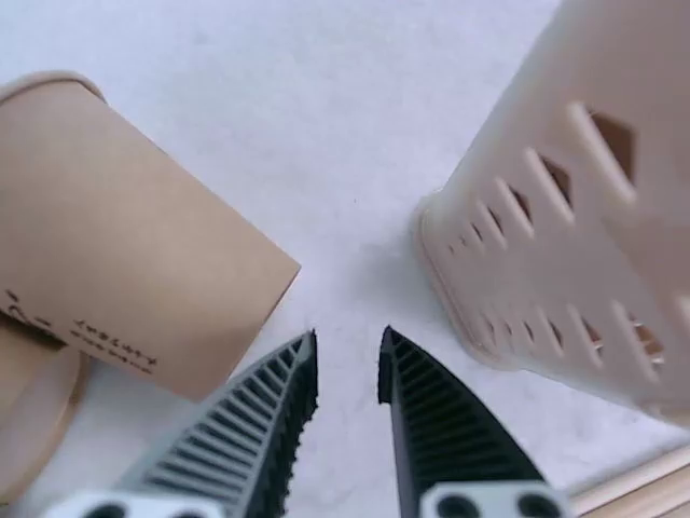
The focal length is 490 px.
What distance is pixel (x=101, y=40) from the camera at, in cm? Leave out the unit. 18.2
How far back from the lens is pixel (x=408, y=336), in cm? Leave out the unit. 17.6
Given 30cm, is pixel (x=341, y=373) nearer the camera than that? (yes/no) yes
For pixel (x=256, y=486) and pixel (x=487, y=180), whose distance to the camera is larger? pixel (x=487, y=180)
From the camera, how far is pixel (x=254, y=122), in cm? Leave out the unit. 18.1
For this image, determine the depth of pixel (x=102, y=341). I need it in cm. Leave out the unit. 12.7
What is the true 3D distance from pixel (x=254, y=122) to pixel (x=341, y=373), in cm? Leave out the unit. 9.7
